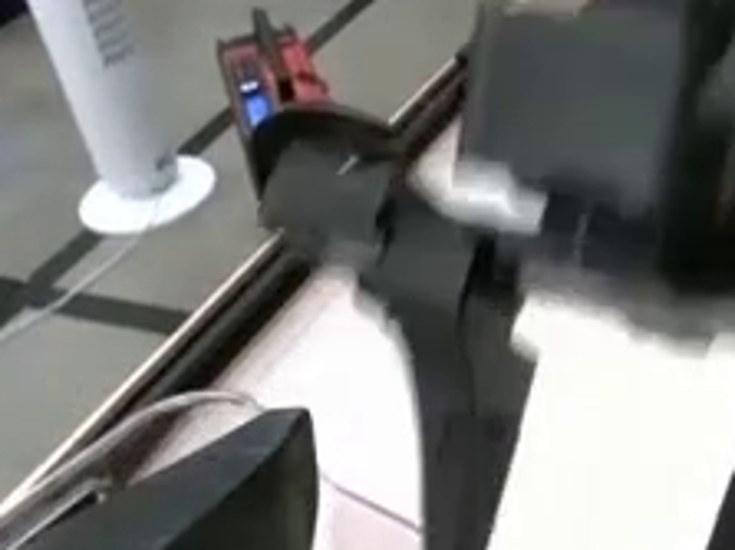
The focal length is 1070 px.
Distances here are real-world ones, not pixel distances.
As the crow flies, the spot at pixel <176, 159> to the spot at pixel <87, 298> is 17.5 inches.
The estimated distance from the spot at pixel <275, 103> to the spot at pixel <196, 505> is 69.6 inches.
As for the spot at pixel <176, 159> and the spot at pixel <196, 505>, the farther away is the spot at pixel <176, 159>.
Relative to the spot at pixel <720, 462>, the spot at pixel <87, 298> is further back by 70.0 inches.
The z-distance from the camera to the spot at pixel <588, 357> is 19.8 inches.
